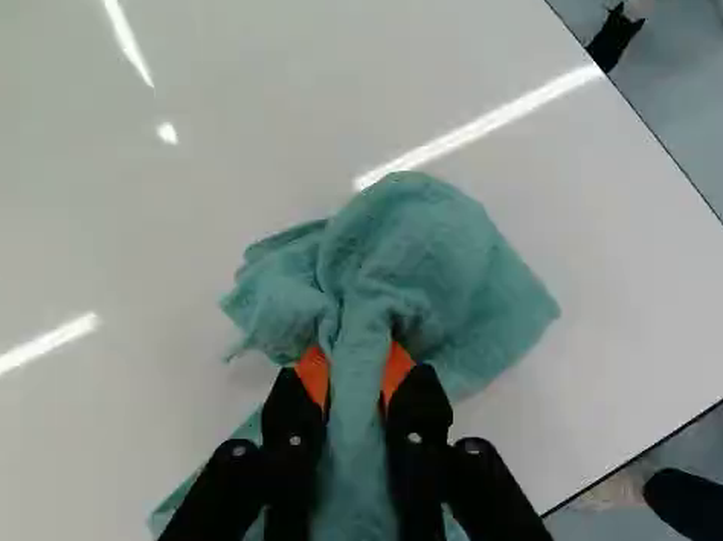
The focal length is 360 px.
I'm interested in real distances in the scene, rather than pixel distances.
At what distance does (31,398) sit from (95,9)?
274 millimetres

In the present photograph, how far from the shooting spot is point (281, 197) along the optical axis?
231mm

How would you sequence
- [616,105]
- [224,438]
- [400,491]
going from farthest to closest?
1. [616,105]
2. [224,438]
3. [400,491]

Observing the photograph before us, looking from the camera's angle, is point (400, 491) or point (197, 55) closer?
point (400, 491)

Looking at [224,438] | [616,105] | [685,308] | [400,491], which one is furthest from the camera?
[616,105]

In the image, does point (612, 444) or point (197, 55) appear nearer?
point (612, 444)

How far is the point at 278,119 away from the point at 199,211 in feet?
0.261

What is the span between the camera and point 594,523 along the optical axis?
0.861m

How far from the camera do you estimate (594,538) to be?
85.3cm

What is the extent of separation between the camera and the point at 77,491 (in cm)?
18.5

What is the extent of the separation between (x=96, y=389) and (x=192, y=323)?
65mm

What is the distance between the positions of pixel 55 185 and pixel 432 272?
0.249 m

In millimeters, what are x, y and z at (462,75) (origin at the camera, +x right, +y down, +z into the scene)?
(68, -130, 255)

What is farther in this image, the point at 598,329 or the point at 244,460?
the point at 598,329

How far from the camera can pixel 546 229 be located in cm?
22.7

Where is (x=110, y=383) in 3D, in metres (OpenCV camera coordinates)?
(-0.145, 0.065, 0.200)

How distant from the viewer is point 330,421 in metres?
0.117

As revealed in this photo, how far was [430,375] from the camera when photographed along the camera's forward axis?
12.2 cm

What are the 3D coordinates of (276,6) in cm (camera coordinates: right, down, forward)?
(-6.1, -18.7, 26.9)

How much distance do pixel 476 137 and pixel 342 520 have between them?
22.6 cm

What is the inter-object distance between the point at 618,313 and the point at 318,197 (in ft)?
0.628

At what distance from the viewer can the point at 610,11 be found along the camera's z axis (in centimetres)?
116.0

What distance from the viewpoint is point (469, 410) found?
199 millimetres
